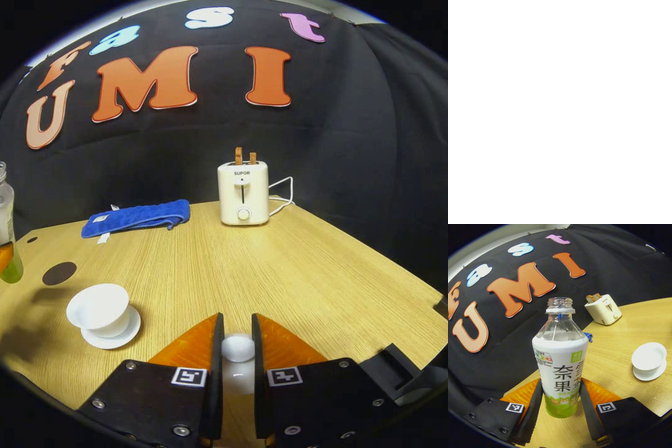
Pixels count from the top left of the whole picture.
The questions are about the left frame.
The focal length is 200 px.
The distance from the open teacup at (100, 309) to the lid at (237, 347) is one hundred seventy-five millimetres.
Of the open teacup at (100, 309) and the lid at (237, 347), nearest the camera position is the lid.
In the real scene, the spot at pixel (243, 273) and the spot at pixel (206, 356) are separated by two hundred thirty-five millimetres, point to point.
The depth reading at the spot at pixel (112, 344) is one hundred fifty-six millimetres.
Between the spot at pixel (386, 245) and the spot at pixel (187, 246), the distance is seven hundred twelve millimetres.
